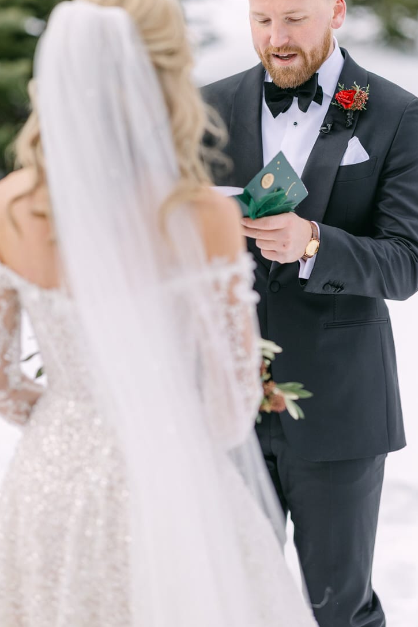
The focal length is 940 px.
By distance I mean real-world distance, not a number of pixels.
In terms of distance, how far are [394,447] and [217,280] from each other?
45.0 inches

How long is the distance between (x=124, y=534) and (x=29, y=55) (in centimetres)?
827

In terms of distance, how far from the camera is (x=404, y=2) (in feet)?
41.6

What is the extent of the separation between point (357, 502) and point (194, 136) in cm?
132

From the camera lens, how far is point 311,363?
8.73 feet

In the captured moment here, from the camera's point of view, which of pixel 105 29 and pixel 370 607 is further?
pixel 370 607

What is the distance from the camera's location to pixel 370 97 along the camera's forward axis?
8.73 feet

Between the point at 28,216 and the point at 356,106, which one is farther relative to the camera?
the point at 356,106

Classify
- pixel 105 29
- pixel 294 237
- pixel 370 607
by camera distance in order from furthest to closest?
pixel 370 607
pixel 294 237
pixel 105 29

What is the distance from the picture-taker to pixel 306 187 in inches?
103

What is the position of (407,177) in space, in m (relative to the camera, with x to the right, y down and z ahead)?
(0.55, -0.38, 2.58)

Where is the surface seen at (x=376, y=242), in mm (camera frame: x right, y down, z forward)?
(459, -194, 2545)

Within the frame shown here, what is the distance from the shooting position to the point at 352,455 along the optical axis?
2655mm

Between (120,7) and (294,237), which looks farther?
(294,237)

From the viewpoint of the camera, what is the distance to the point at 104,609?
1.89 m

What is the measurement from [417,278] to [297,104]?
62 cm

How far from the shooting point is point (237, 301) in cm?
187

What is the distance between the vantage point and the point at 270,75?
2702 millimetres

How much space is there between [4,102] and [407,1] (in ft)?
20.1

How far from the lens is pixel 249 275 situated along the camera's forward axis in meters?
1.91

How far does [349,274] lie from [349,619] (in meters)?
1.04

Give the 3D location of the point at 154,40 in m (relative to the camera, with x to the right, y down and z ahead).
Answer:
(-0.10, -0.53, 1.78)

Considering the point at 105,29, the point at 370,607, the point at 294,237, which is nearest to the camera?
the point at 105,29
